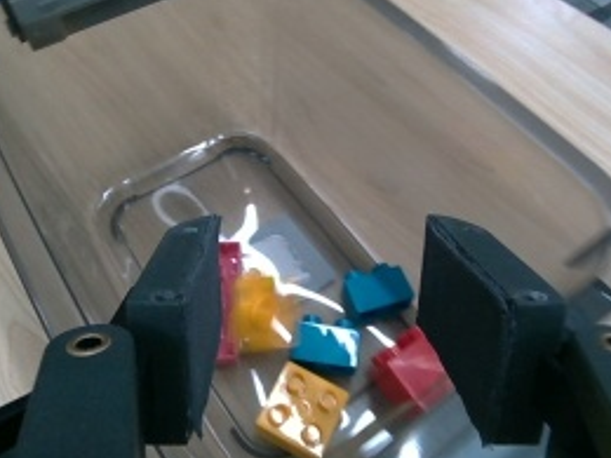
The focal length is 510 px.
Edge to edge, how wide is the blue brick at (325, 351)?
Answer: In reality, the blue brick at (325, 351) is 26 mm wide.
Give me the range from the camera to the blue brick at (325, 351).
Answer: The blue brick at (325, 351) sits 239 mm from the camera.
